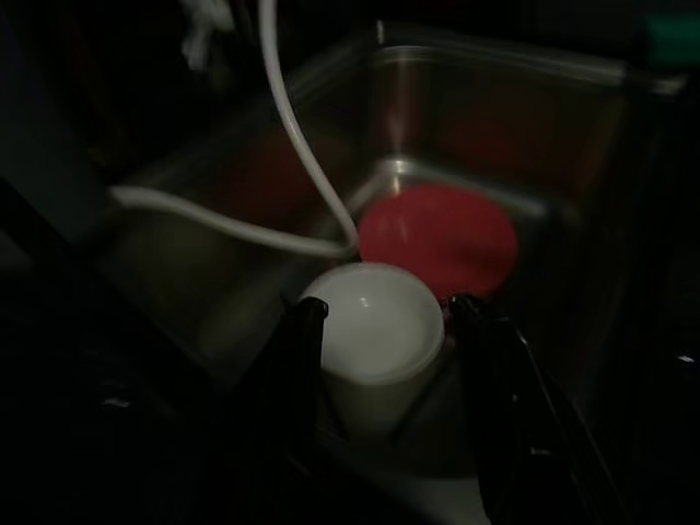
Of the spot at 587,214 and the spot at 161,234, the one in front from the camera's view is the spot at 161,234.
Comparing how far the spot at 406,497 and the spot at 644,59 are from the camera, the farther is the spot at 644,59.
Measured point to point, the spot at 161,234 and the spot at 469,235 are 372 mm apart.
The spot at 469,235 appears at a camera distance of 572 mm.
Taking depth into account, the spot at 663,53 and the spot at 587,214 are 190 mm apart.
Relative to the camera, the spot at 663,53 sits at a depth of 459 mm.
